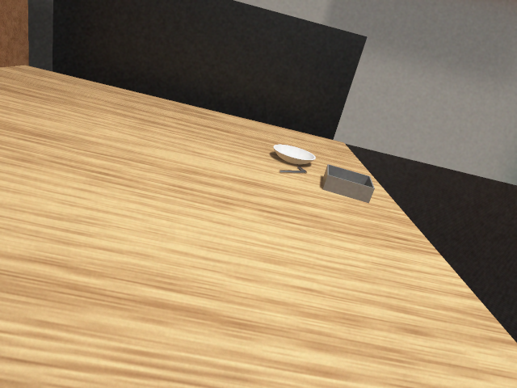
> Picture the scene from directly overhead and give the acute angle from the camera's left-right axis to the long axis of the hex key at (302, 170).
32°
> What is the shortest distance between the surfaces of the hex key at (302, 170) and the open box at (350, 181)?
29 millimeters
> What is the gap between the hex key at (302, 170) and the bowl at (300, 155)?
8 millimeters
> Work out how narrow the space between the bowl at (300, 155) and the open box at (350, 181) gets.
38 millimeters
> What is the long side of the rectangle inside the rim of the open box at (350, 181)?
70 millimeters
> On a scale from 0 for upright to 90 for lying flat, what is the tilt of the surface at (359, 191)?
0°
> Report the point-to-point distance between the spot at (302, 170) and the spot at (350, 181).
98 millimeters
